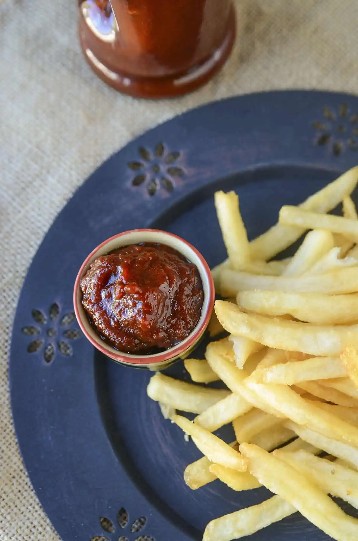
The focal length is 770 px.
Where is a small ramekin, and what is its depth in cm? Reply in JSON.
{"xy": [175, 349], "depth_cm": 35.4}
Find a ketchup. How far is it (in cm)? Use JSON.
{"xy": [143, 297], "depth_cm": 34.3}
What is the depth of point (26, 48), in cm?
47.7
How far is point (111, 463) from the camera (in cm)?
39.5
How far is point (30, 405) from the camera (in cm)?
40.4
